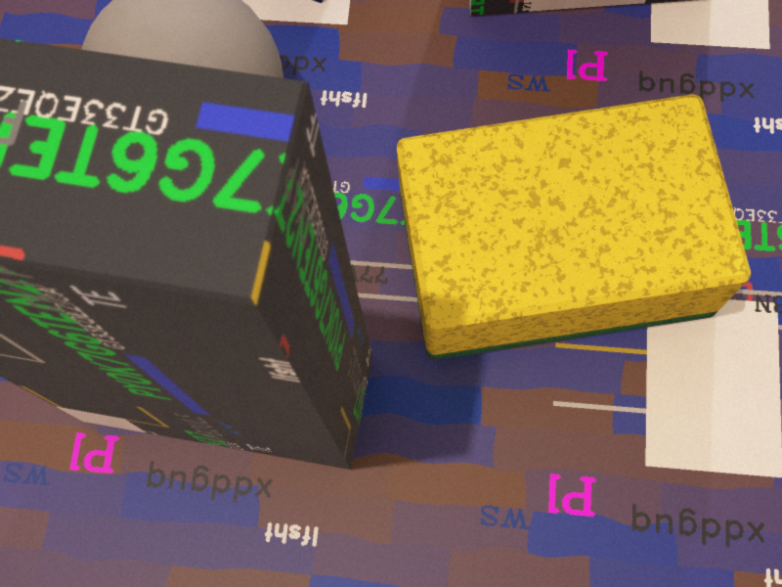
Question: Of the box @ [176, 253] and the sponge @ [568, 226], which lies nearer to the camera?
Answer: The box

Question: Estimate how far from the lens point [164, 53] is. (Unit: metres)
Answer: Approx. 0.291 m

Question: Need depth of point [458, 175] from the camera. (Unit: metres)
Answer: Approx. 0.303 m

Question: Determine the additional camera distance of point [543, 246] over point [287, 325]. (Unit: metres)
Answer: Approx. 0.122 m

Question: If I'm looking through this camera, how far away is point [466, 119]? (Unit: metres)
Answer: Approx. 0.353 m

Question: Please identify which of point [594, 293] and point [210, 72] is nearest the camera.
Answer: Point [210, 72]

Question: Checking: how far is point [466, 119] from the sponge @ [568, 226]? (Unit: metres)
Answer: Approx. 0.076 m

